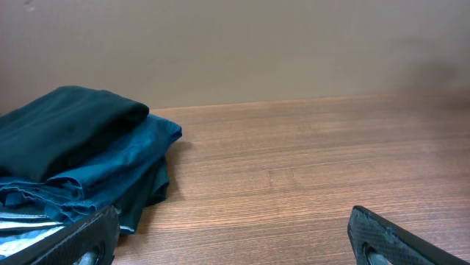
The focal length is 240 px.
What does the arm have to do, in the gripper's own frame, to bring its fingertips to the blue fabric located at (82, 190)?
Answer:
Left 15.1 centimetres, down 8.1 centimetres and forward 11.4 centimetres.
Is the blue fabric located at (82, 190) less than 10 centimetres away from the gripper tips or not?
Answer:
No.
